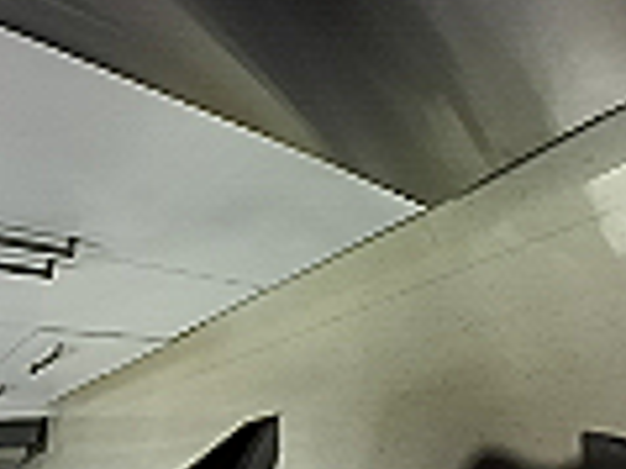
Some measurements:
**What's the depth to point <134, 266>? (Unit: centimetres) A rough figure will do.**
97 cm.

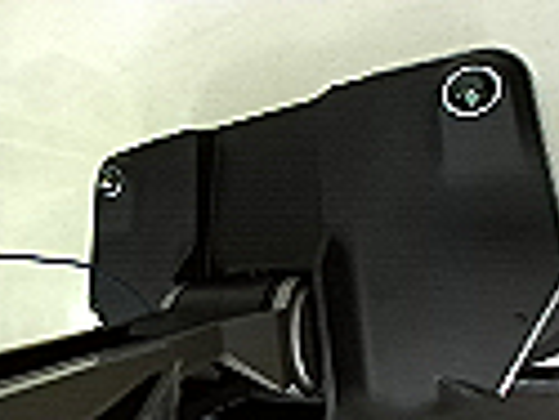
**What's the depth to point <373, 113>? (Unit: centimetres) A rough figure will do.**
49 cm.

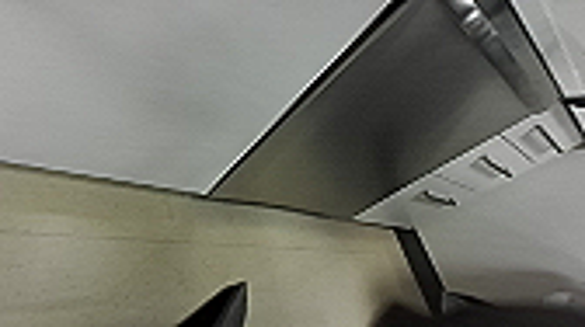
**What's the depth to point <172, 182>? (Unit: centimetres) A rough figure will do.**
78 cm.

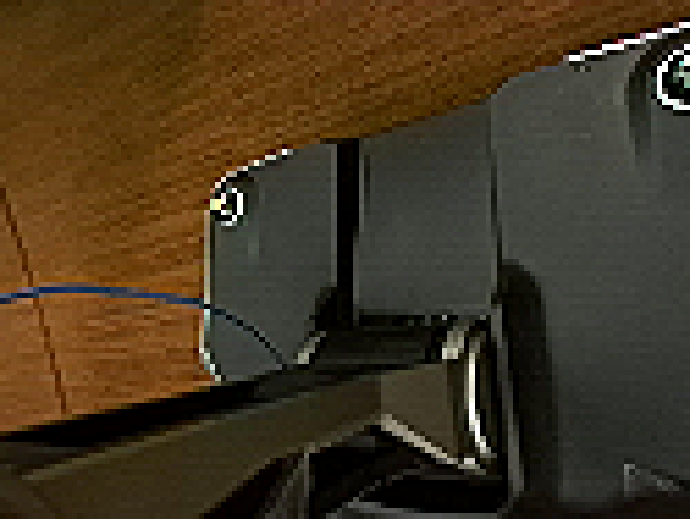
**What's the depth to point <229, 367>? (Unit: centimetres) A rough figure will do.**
68 cm.

